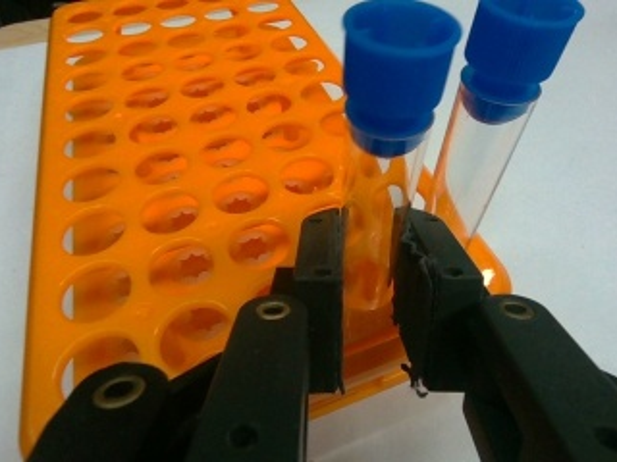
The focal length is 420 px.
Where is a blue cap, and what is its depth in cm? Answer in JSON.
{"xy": [402, 33], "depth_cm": 5.7}
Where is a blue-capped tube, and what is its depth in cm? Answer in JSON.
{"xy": [521, 31], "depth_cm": 6.3}
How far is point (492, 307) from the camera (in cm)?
7.2
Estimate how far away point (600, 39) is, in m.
0.30
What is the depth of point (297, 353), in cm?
6.2
